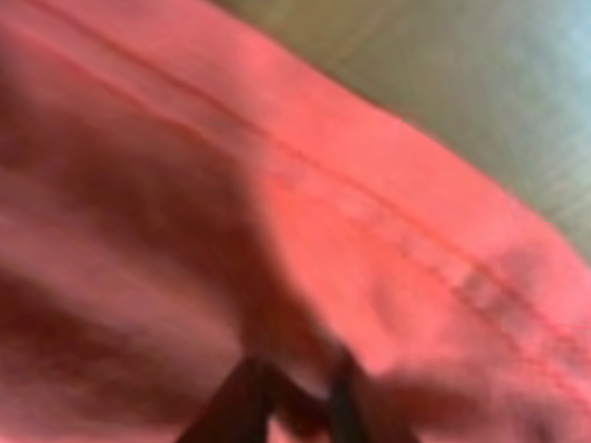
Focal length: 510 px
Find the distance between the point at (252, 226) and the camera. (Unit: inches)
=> 3.3 inches
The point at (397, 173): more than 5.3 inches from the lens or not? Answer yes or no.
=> No
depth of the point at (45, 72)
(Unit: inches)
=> 2.9 inches
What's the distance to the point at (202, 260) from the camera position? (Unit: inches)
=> 3.4 inches
